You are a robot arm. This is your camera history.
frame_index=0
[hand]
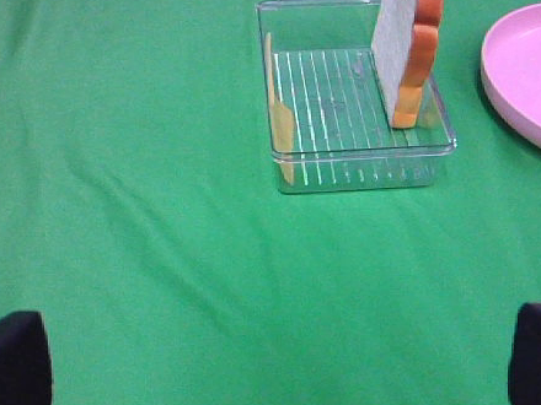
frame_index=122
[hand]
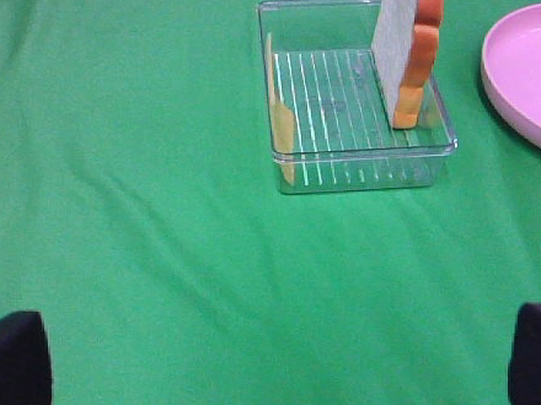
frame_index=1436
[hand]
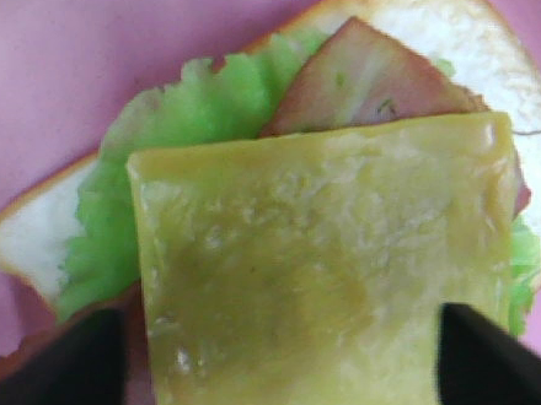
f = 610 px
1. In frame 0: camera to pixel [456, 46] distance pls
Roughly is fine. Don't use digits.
Fifty-seven centimetres
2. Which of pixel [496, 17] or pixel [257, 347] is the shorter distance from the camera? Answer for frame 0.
Pixel [257, 347]
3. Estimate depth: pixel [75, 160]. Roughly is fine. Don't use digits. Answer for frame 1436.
Fifteen centimetres
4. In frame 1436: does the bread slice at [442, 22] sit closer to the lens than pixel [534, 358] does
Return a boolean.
False
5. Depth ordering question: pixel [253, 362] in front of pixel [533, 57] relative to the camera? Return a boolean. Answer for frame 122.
True
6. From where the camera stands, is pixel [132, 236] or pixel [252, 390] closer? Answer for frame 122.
Pixel [252, 390]
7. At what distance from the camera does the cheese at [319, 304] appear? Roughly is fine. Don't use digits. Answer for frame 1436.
Thirteen centimetres
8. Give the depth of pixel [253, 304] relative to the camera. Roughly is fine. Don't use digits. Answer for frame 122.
Forty centimetres
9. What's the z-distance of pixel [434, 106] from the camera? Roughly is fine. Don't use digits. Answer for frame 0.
Forty-seven centimetres
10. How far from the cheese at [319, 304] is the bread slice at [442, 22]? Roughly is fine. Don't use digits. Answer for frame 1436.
Eight centimetres
